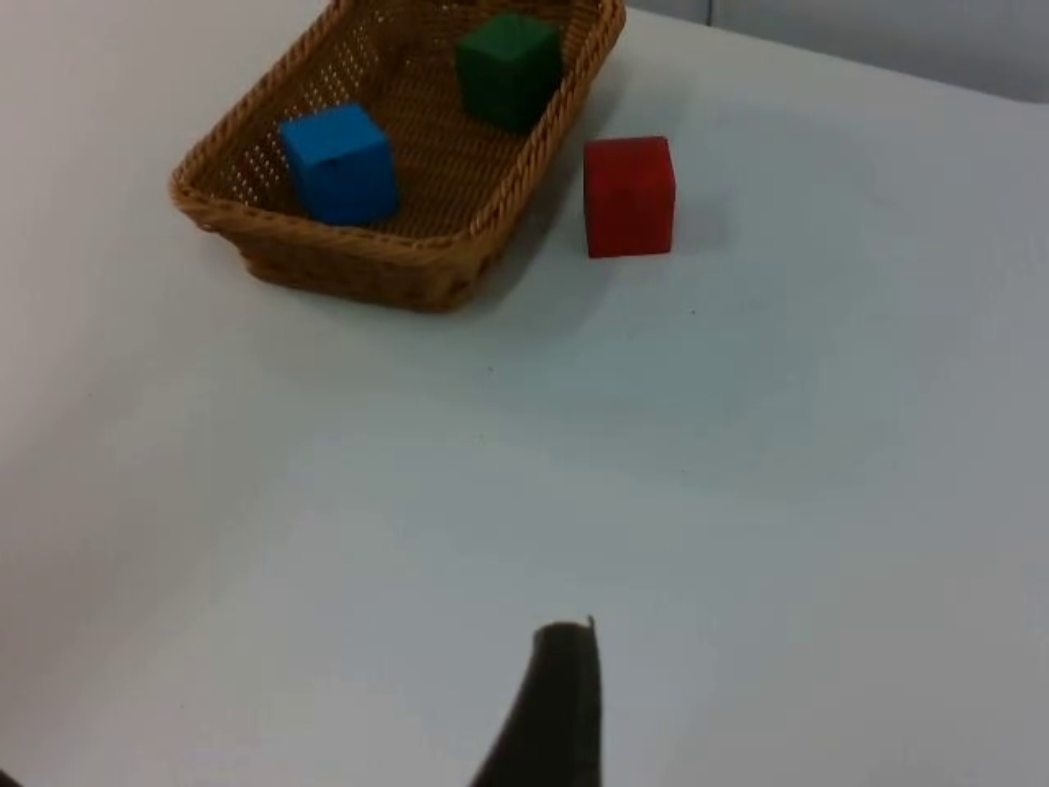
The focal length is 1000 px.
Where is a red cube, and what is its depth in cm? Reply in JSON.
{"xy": [626, 195], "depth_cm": 55.9}
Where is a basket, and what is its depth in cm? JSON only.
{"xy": [346, 271], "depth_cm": 54.8}
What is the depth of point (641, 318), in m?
0.558
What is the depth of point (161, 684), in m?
0.427
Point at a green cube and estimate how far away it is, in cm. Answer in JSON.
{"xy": [510, 69], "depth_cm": 62.5}
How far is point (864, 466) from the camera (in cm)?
48.4
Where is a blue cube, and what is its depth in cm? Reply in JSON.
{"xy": [340, 161], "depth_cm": 56.9}
